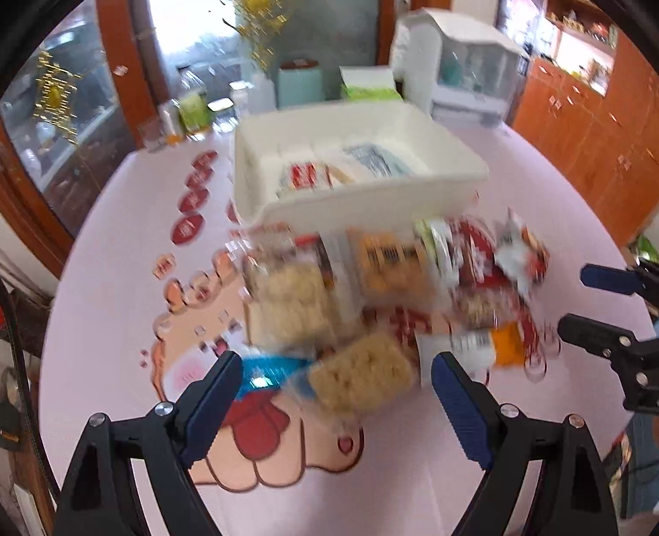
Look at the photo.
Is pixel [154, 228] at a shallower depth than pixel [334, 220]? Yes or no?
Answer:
No
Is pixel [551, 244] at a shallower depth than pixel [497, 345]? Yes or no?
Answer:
No
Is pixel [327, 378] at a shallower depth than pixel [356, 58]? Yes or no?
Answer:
Yes
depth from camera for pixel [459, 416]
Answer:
~7.5 centimetres
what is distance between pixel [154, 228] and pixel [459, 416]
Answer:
~44.0 centimetres
